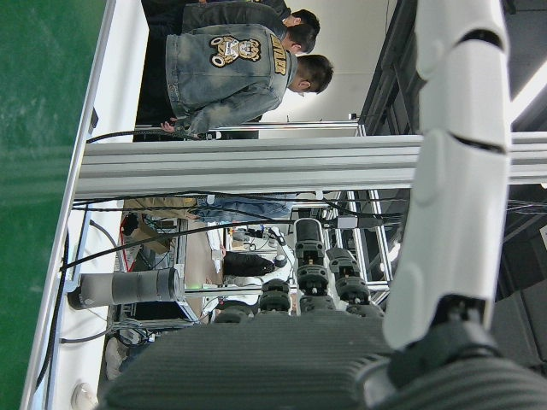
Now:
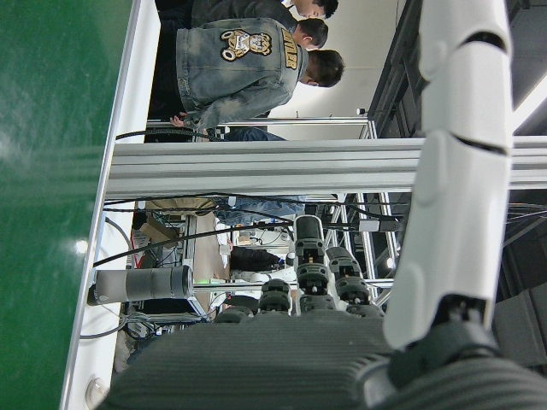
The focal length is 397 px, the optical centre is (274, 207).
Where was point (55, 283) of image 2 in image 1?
[18, 277]
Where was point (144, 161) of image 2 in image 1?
[121, 160]
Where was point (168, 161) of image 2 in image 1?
[146, 161]
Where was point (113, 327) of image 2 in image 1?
[100, 331]
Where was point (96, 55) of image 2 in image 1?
[64, 54]
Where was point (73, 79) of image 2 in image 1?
[37, 77]
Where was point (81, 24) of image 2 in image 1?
[47, 24]
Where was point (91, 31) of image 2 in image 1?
[59, 31]
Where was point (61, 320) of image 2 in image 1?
[25, 315]
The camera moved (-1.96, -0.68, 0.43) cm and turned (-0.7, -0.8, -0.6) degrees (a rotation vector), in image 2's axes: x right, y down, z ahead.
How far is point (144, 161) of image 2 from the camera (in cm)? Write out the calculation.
In image 1: (121, 160)
Lens distortion: small
With the camera's turn undone = (121, 160) rotated by (0.7, 0.8, 0.6) degrees = (128, 154)
Parallax in x = 128 - 144 = -16 px
Pixels from centre = 128 - 274 = -146 px
Depth = (focal length · move right - pixels from centre · move ahead) / parallax = (397 · (-1.96) - (-146) · 0.43) / (-16) = (-778.12 - (-62.78)) / (-16) = -715.34 / (-16) = 44.7 cm
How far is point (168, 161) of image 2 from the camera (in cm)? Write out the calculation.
In image 1: (146, 161)
Lens distortion: small
With the camera's turn undone = (146, 161) rotated by (0.7, 0.8, 0.6) degrees = (152, 155)
Parallax in x = 152 - 168 = -16 px
Pixels from centre = 152 - 274 = -122 px
Depth = (focal length · move right - pixels from centre · move ahead) / parallax = (397 · (-1.96) - (-122) · 0.43) / (-16) = (-778.12 - (-52.46)) / (-16) = -725.66 / (-16) = 45.4 cm
